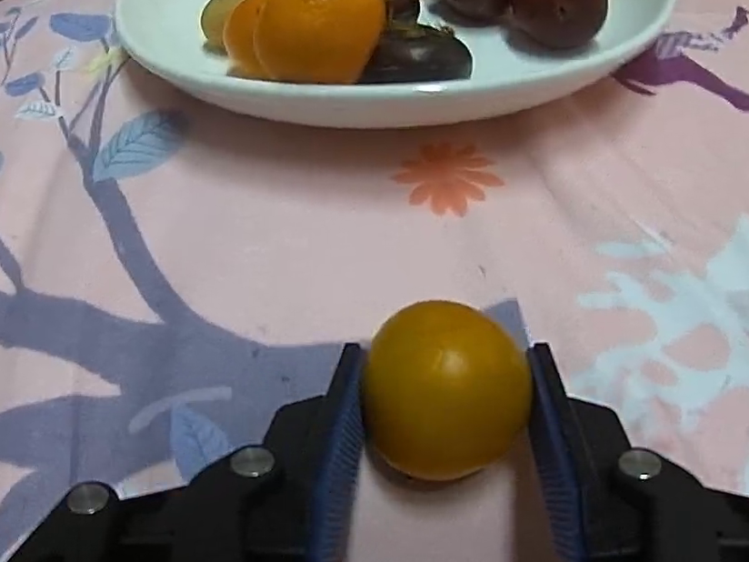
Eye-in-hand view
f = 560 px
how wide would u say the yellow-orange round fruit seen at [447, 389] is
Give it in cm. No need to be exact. 3 centimetres
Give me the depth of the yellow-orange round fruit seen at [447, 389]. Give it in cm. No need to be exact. 10 centimetres
